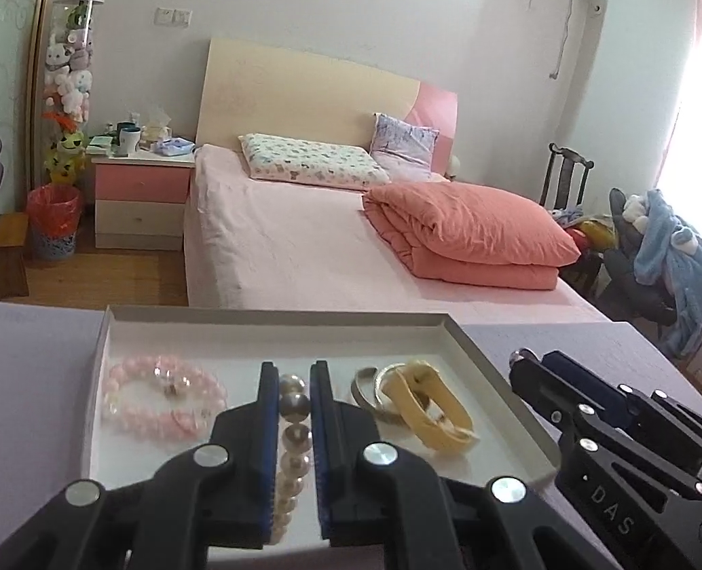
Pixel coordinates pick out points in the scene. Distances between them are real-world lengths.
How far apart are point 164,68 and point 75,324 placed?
1866mm

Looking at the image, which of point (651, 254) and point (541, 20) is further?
point (541, 20)

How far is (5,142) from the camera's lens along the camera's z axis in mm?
1237

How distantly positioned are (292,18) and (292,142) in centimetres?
67.1

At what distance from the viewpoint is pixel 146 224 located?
5.606 feet

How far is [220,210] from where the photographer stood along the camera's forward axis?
133.1cm

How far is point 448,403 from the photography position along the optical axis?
321 millimetres

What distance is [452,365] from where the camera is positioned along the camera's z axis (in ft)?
1.317

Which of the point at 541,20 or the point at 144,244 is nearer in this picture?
the point at 144,244

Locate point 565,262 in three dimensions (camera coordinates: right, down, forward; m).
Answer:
(0.812, -0.079, 1.425)

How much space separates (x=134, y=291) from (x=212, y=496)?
5.452 ft

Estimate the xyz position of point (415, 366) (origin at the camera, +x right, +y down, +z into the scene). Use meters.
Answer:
(0.051, 0.063, 0.319)

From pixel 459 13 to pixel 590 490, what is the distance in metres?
2.682

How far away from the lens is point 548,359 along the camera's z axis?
0.643 ft

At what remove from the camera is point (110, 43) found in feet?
4.878

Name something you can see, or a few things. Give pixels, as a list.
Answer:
- pink bead bracelet (164, 397)
- silver bangle (375, 391)
- yellow band (432, 408)

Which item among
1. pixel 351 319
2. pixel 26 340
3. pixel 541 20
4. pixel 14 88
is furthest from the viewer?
pixel 541 20

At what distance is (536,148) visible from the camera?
2857 mm
